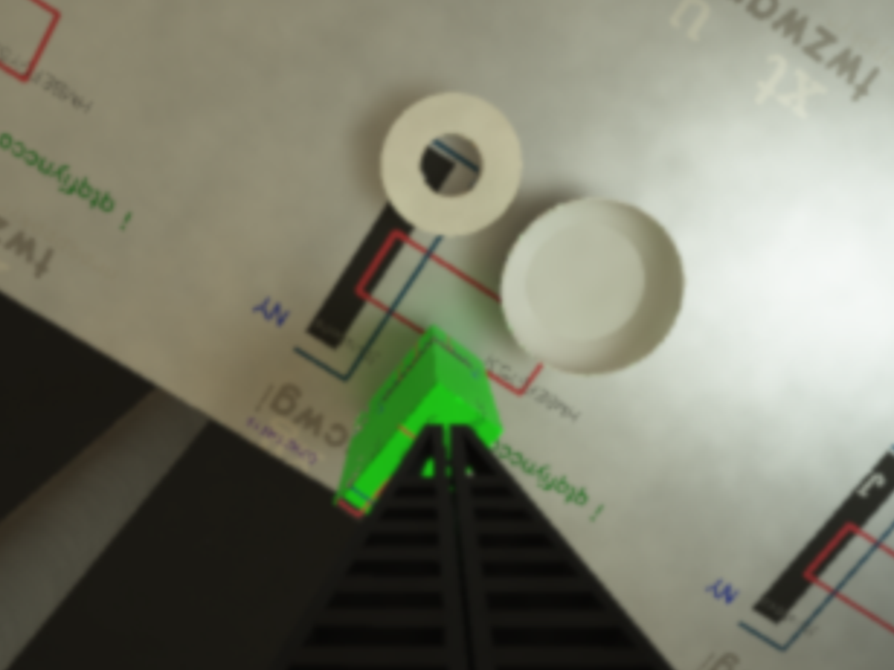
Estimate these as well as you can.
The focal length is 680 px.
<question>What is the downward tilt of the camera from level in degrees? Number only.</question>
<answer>75</answer>
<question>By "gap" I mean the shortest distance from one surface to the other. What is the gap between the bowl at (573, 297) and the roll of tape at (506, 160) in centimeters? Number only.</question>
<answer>1.4</answer>
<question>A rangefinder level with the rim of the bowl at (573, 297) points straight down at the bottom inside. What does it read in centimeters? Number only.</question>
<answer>1.9</answer>
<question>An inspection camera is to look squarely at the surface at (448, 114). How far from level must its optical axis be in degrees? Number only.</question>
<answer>90</answer>
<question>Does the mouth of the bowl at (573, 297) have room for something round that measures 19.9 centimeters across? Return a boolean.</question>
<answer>false</answer>
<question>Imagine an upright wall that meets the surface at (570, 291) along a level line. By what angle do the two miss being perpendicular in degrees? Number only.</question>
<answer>0</answer>
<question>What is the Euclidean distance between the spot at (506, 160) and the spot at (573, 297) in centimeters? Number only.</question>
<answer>8.3</answer>
